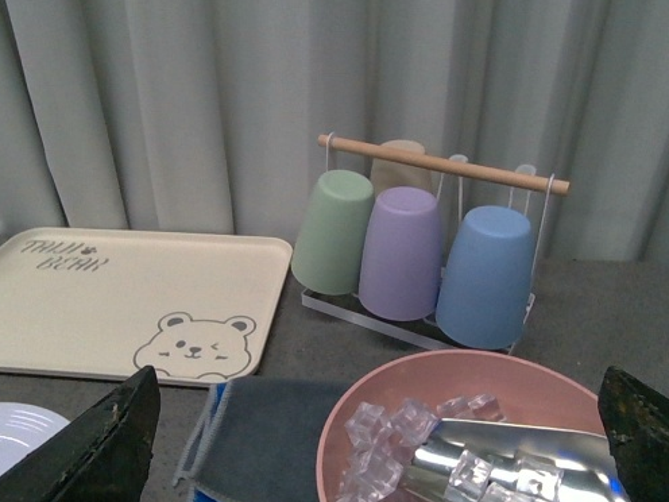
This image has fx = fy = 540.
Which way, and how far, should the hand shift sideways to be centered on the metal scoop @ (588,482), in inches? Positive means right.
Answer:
5.5
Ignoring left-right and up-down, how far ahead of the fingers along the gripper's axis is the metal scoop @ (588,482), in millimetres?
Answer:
120
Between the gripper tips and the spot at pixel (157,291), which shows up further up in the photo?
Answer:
the spot at pixel (157,291)
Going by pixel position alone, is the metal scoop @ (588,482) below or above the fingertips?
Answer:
below
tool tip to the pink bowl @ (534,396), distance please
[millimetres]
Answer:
323
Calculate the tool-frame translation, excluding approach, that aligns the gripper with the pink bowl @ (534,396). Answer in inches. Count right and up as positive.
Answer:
[5.6, -8.1]
